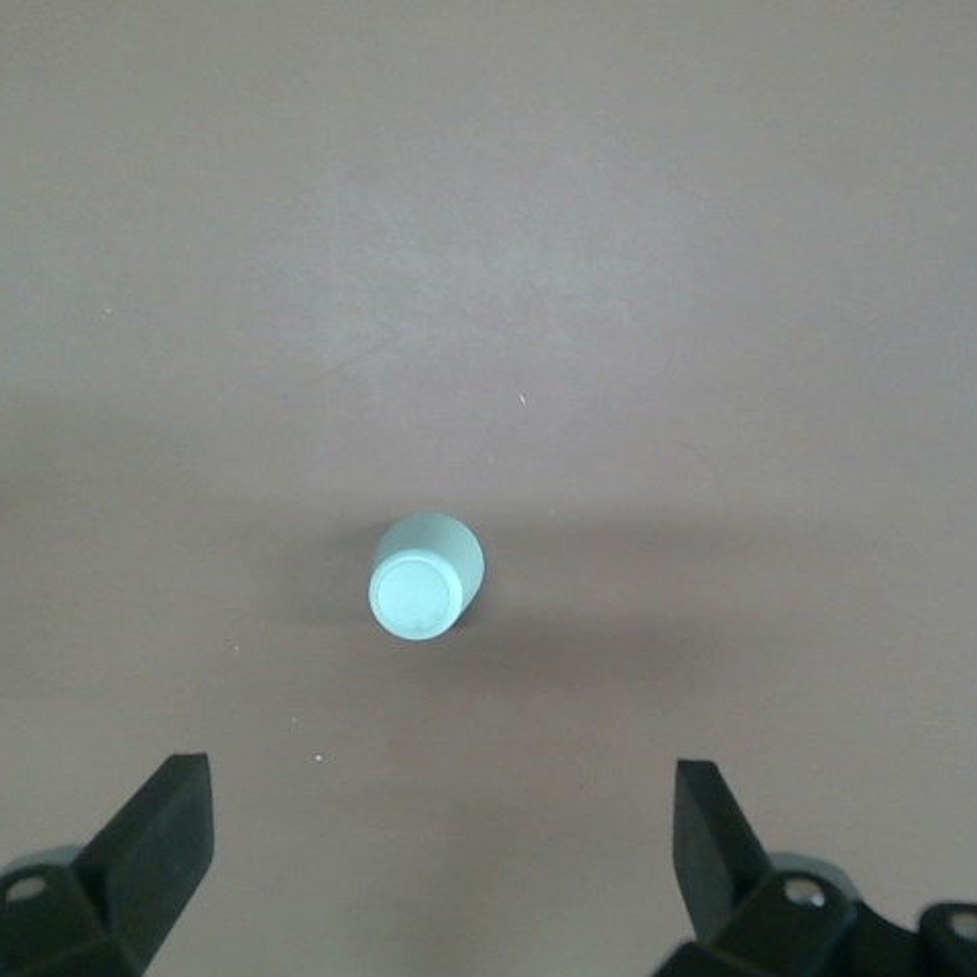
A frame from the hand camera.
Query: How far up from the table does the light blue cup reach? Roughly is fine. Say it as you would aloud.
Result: Nine centimetres
